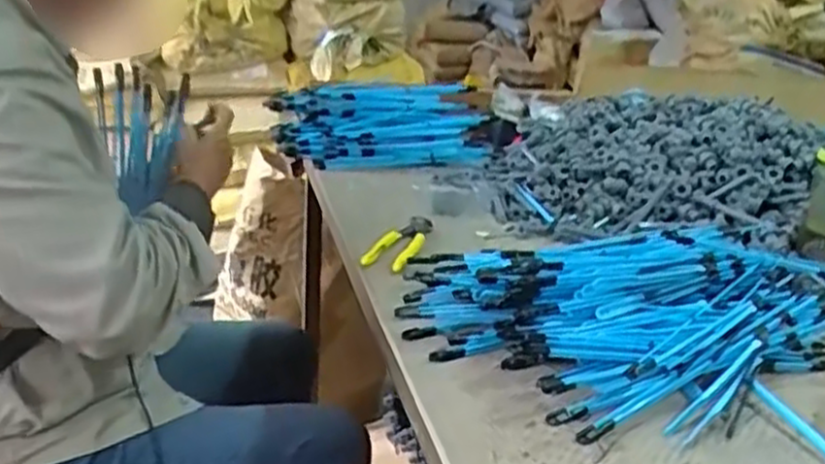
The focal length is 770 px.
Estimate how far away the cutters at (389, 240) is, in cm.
93.0
